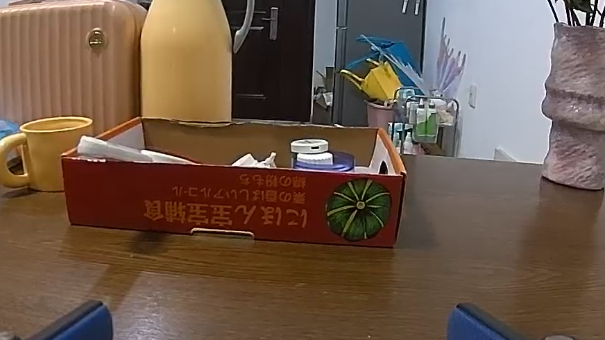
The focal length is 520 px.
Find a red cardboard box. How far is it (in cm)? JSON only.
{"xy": [278, 205], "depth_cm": 46.7}
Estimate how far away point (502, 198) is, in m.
0.625
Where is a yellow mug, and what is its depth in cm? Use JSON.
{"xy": [43, 139], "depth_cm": 57.3}
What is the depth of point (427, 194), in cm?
62.9
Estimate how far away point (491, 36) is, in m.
1.768
